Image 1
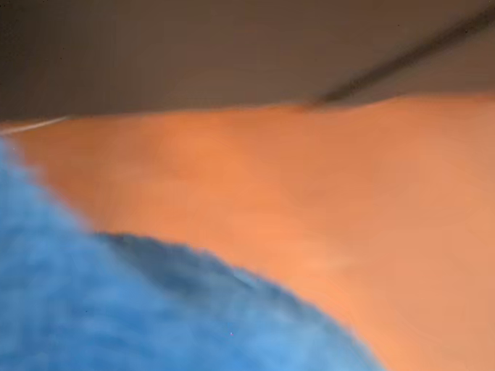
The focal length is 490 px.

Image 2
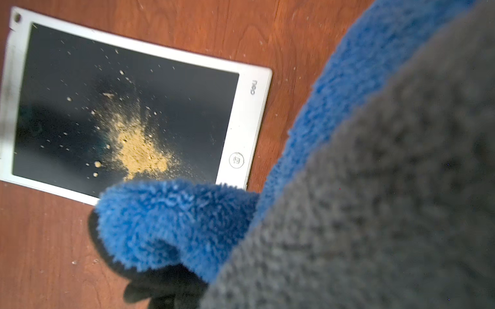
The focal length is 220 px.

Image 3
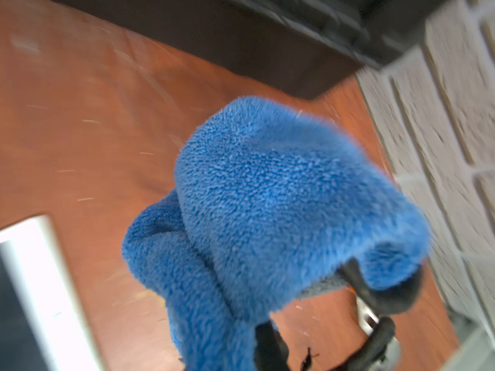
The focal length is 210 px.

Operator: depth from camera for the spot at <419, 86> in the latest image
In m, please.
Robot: 0.283 m
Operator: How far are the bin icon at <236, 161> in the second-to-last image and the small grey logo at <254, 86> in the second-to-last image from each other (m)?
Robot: 0.063 m
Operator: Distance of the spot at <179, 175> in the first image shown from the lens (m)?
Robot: 0.148 m
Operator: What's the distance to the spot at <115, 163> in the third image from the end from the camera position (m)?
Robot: 0.137 m
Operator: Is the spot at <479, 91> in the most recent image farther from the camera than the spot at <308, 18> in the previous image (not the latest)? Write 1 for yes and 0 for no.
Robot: 1
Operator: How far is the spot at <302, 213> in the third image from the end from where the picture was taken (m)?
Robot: 0.168 m
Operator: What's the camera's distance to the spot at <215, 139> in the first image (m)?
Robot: 0.156 m
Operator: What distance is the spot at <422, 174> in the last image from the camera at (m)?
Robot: 0.319 m
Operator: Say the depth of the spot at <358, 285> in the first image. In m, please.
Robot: 0.174 m
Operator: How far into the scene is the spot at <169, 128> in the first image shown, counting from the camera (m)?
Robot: 0.148 m
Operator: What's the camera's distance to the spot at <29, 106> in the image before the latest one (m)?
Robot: 0.224 m
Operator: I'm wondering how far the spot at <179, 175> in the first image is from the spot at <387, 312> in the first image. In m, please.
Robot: 0.080 m
